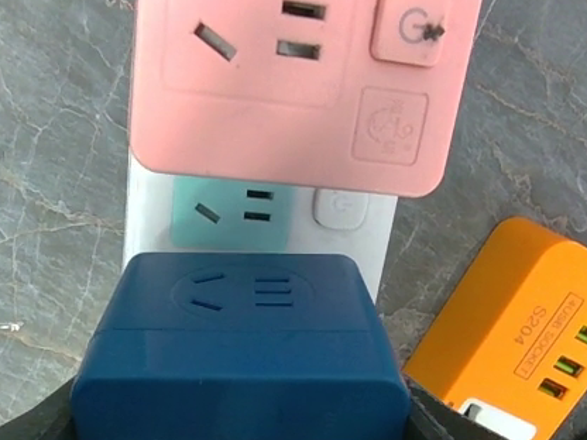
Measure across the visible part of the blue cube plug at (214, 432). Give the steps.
Actual span: about 5.8 cm
Edges: (78, 432), (402, 432)
Span in pixels = 402 - 78 = 324 px
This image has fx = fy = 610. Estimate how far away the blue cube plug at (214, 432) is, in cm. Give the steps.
Depth = focal length * actual span / span in pixels = 610 * 5.8 / 324 = 10.9 cm
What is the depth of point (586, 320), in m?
0.206
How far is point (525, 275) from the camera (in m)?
0.197
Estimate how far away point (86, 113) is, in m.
0.184
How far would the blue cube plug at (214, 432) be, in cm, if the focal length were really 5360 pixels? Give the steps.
Depth = focal length * actual span / span in pixels = 5360 * 5.8 / 324 = 96.0 cm
